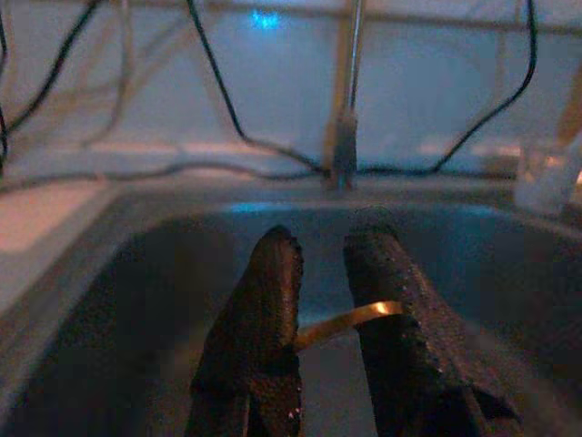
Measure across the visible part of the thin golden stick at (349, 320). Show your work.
Actual size ≈ 2.1 cm
Edge pixels: (295, 341), (401, 302)
Size in pixels = sqrt((401 - 295)^2 + (341 - 302)^2) = 113 px
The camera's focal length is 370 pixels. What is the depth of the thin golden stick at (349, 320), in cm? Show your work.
Distance from the camera = focal length * actual size / size in pixels = 370 * 2.1 / 113 = 6.9 cm
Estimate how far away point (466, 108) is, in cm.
49.7
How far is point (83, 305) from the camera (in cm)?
24.9
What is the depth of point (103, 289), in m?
0.277
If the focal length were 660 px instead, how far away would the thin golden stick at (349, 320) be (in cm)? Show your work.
Distance from the camera = focal length * actual size / size in pixels = 660 * 2.1 / 113 = 12.3 cm
